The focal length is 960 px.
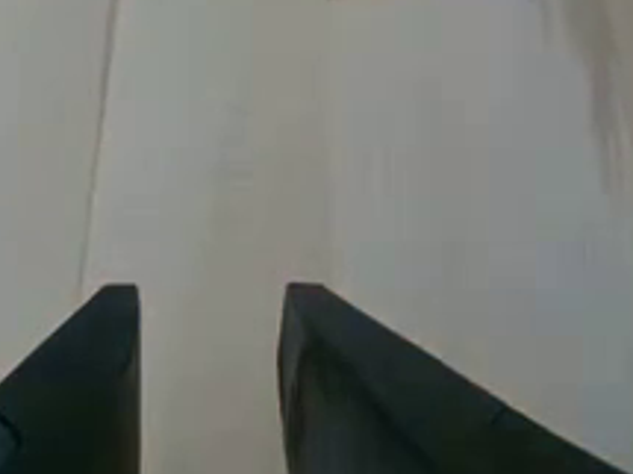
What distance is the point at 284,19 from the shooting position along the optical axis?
7.13 inches

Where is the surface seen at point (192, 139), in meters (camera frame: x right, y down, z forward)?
(-0.023, -0.018, 0.175)

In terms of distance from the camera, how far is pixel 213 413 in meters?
0.148

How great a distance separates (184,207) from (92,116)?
1.32 inches

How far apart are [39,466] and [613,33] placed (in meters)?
0.122

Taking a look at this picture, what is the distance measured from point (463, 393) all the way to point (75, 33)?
0.145 metres

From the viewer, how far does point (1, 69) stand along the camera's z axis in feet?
0.665

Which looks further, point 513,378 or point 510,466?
point 513,378

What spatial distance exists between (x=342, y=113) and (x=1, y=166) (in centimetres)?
7.3

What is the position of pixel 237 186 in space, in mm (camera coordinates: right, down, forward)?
(-14, -9, 167)

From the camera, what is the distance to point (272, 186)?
0.164m

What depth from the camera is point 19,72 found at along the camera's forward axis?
200 millimetres

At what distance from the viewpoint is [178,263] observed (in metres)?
0.163

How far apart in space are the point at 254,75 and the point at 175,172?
0.024 metres

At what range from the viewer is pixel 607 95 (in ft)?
0.500

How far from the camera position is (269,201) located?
0.536ft

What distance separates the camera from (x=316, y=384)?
3.60 inches

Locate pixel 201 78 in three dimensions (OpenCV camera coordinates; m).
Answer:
(-0.022, -0.031, 0.181)

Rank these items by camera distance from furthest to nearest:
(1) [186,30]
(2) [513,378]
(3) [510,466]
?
1. (1) [186,30]
2. (2) [513,378]
3. (3) [510,466]

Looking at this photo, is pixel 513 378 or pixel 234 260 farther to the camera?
pixel 234 260

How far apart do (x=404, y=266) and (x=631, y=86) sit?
0.140ft

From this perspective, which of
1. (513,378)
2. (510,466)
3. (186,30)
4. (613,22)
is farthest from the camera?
(186,30)

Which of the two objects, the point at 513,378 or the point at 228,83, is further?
the point at 228,83
